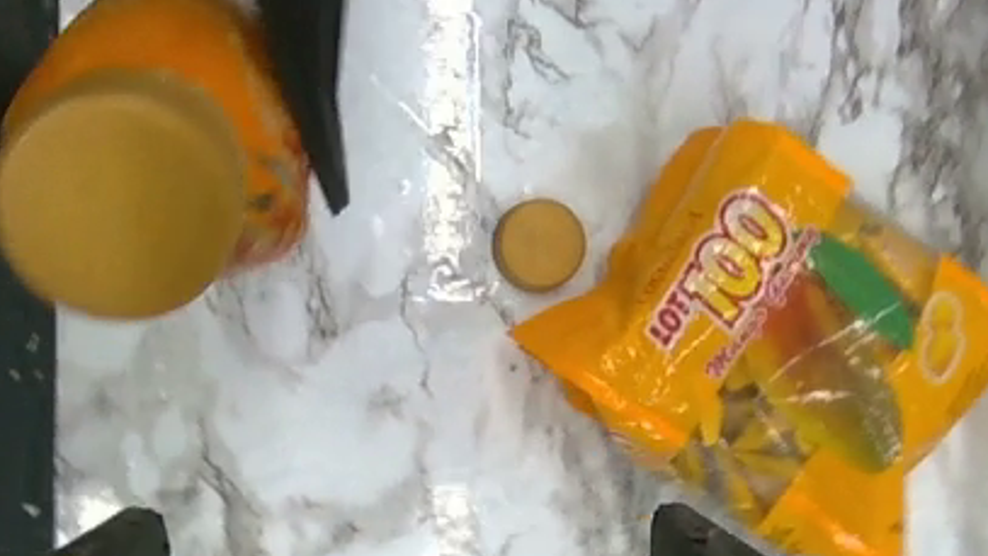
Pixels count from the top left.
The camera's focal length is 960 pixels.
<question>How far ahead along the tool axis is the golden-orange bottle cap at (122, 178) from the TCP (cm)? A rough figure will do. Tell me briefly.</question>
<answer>5 cm ahead.</answer>
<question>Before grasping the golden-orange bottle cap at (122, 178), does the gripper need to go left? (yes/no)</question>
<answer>yes</answer>
